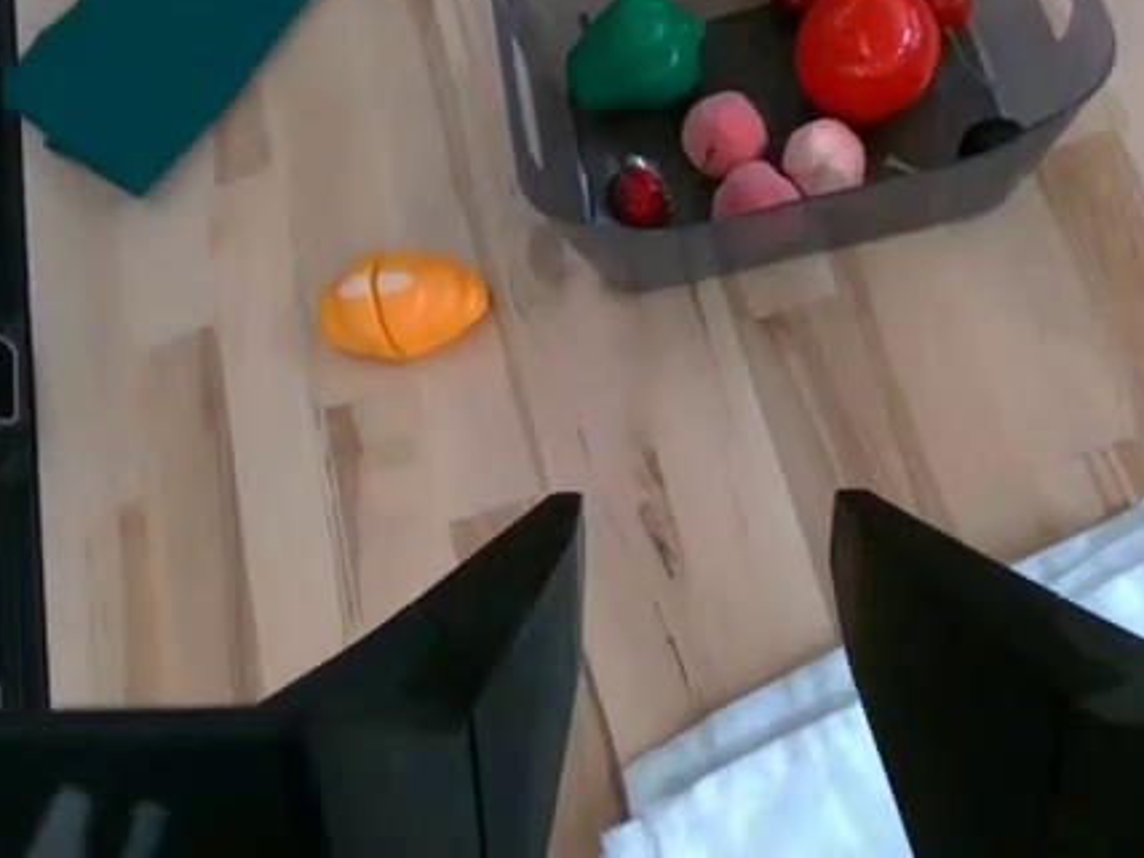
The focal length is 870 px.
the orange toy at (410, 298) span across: 43 millimeters.
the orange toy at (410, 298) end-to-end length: 68 millimeters.
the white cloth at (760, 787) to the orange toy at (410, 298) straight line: 220 millimeters.
